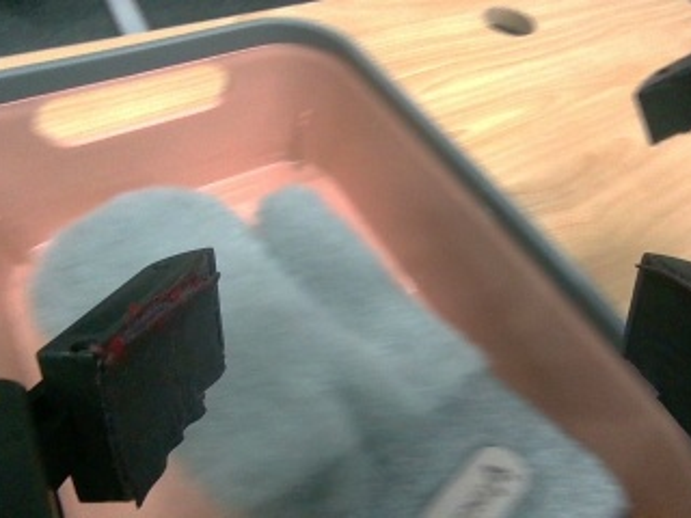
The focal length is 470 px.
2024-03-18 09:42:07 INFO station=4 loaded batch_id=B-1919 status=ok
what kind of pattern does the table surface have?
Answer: light wood grain
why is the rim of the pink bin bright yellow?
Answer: it isn't, the rim is dark grey
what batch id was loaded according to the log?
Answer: the log shows batch id B-1919.
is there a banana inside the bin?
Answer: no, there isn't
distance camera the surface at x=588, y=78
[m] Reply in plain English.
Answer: The depth is 0.386 m.
